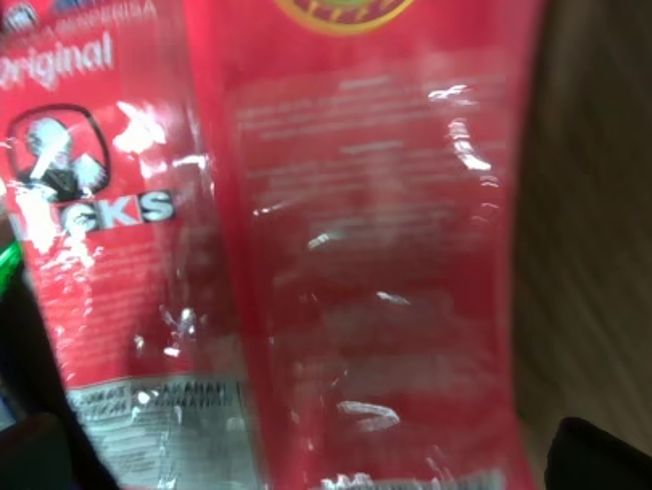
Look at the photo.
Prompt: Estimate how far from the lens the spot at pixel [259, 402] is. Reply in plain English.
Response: From the look of it, the spot at pixel [259, 402] is 10.8 centimetres from the camera.

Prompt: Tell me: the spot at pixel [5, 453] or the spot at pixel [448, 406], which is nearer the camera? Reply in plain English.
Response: Comparing how far the spot at pixel [5, 453] and the spot at pixel [448, 406] are from the camera, the nearer is the spot at pixel [5, 453].

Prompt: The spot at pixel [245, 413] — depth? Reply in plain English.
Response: From the viewpoint of this photo, the spot at pixel [245, 413] is 10.8 centimetres away.

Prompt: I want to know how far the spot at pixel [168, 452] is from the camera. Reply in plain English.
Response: From the lens, the spot at pixel [168, 452] is about 11.4 centimetres away.

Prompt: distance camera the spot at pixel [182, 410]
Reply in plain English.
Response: Seen from the camera, the spot at pixel [182, 410] lies at a depth of 10.9 centimetres.

